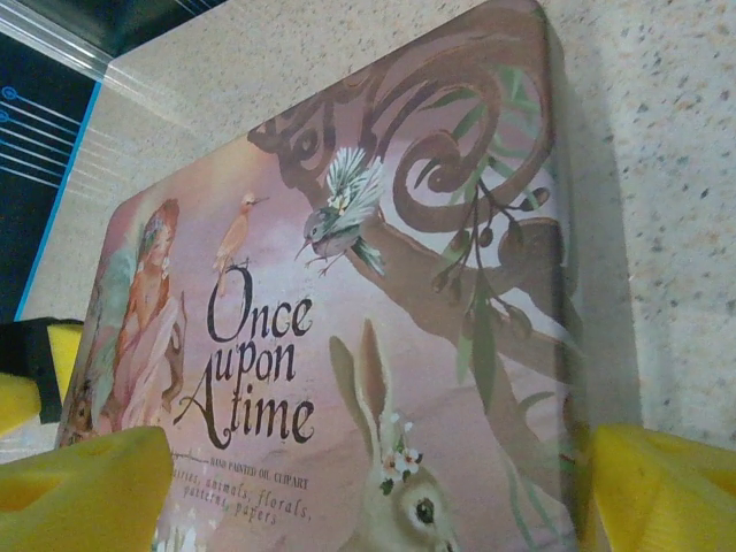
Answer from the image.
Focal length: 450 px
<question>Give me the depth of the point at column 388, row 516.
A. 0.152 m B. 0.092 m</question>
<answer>B. 0.092 m</answer>
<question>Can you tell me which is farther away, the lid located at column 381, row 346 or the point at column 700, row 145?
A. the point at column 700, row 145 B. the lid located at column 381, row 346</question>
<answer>A. the point at column 700, row 145</answer>
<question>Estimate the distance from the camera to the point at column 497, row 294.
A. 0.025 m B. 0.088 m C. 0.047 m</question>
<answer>B. 0.088 m</answer>
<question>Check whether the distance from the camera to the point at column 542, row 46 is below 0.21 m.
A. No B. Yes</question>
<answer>B. Yes</answer>
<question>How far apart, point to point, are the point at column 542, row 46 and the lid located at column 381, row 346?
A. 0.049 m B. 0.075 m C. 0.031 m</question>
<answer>B. 0.075 m</answer>
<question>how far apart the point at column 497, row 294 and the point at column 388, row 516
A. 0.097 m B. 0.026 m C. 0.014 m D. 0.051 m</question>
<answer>D. 0.051 m</answer>
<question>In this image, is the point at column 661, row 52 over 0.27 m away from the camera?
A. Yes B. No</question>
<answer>B. No</answer>
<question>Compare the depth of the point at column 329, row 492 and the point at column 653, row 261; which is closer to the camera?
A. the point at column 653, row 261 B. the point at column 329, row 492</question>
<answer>B. the point at column 329, row 492</answer>
